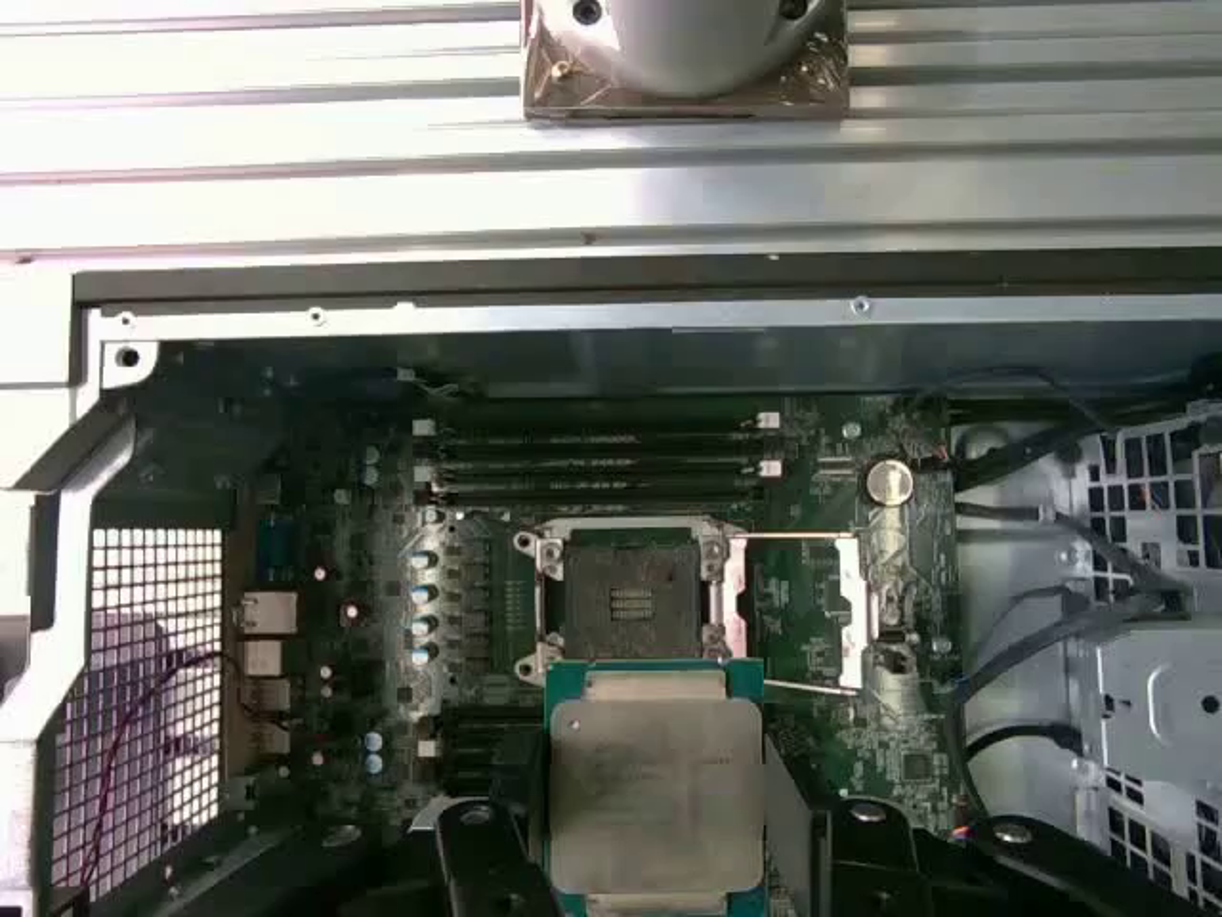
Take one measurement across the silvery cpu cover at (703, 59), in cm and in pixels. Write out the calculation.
Actual size ≈ 15.4 cm
Opposite edges: (526, 59), (846, 59)
Size in pixels = 846 - 526 = 320 px
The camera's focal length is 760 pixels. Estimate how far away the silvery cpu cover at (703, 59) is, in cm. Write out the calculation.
Depth = focal length · actual size / size in pixels = 760 · 15.4 / 320 = 36.6 cm
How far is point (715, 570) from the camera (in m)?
0.327
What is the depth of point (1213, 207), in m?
0.343
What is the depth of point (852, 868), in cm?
9.7
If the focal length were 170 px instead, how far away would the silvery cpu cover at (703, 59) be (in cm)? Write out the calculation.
Depth = focal length · actual size / size in pixels = 170 · 15.4 / 320 = 8.2 cm
